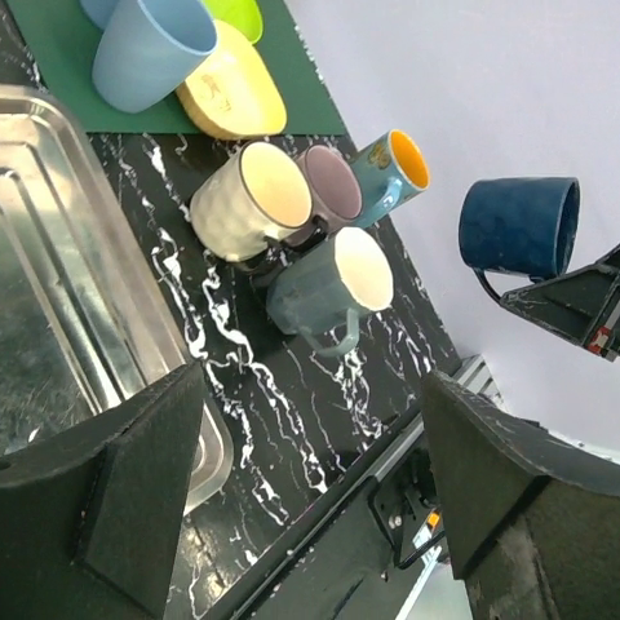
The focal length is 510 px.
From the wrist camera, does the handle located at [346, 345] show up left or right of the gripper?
right
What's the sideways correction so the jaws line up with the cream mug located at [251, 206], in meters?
0.059 m left
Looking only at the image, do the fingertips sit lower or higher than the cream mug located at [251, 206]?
lower
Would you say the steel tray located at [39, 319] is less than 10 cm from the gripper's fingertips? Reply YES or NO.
NO
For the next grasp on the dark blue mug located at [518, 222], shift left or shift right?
right
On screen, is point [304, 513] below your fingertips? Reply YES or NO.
YES
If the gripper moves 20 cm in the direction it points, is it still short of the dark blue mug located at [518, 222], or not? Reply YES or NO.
YES
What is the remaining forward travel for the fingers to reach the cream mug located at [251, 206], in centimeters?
26.3 cm
